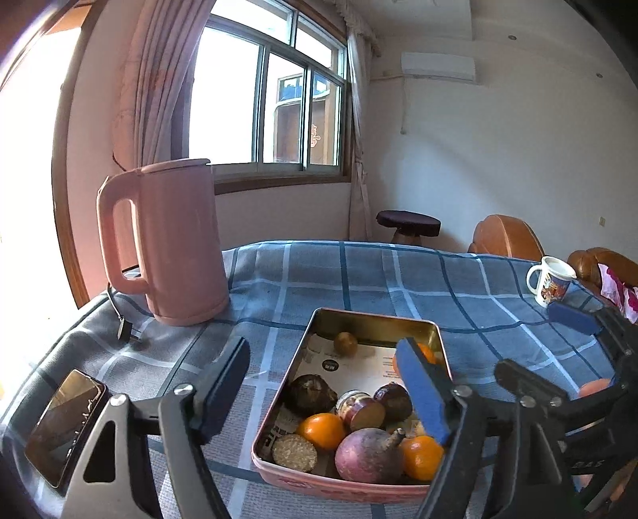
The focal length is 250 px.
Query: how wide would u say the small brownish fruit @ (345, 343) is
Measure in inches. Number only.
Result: 1.1
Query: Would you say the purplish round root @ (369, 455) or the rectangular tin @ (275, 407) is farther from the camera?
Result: rectangular tin
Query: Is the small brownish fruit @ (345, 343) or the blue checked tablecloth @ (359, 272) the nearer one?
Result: small brownish fruit
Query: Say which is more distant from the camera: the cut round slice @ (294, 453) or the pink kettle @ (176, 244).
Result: pink kettle
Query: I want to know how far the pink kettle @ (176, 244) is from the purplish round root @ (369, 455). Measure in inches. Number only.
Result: 12.1
